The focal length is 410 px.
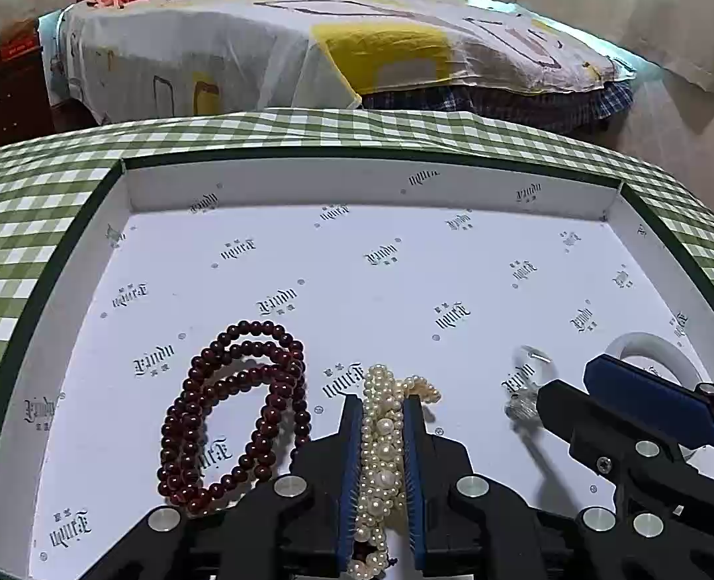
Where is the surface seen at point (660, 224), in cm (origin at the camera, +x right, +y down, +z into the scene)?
(19.2, -4.4, 20.5)

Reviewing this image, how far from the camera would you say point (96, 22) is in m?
0.87

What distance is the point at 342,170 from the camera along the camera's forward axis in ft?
0.72

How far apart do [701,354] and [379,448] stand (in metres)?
0.20

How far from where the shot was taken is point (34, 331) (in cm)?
11.8

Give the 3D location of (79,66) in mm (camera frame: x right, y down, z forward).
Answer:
(-1018, -817, 1058)

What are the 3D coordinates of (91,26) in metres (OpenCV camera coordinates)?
(-0.875, -0.859, 0.903)

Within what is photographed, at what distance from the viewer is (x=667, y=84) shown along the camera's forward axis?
1.04 meters

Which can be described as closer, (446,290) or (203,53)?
(446,290)

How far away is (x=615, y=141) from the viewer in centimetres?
131.6

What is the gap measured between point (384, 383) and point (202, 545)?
0.295 feet

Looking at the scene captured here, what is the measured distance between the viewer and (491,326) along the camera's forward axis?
175mm

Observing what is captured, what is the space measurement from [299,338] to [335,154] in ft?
0.35

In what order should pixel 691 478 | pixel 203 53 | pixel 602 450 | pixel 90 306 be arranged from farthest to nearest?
pixel 203 53, pixel 90 306, pixel 602 450, pixel 691 478

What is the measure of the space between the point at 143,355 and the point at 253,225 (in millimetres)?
93

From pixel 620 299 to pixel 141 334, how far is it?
0.804 ft

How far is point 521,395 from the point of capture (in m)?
0.15

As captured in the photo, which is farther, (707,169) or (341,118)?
(707,169)

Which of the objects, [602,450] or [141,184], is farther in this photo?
[141,184]

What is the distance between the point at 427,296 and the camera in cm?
18.5

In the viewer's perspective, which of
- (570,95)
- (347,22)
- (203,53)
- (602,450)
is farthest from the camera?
(570,95)

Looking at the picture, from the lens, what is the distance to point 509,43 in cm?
72.1

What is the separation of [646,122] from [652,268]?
4.846 ft
